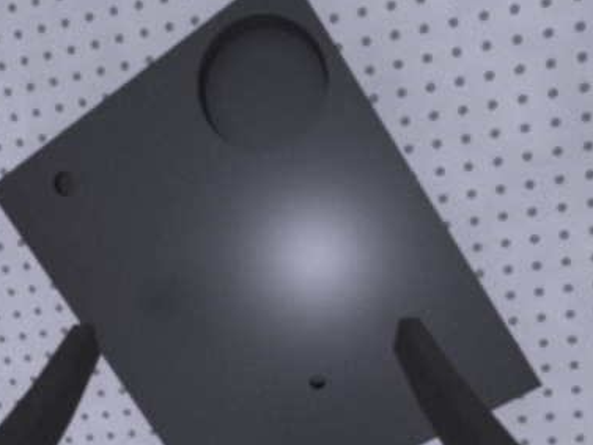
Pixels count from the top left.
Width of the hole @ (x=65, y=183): 11 millimeters
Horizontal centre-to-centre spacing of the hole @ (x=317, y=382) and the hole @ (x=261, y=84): 122 millimeters
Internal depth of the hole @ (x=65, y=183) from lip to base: 5 millimeters
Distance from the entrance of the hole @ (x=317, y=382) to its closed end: 6 millimeters
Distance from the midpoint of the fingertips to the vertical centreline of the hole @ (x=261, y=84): 93 millimeters
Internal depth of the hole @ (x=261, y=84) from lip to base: 15 millimeters
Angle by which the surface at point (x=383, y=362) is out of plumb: 90 deg
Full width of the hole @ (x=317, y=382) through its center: 7 millimeters
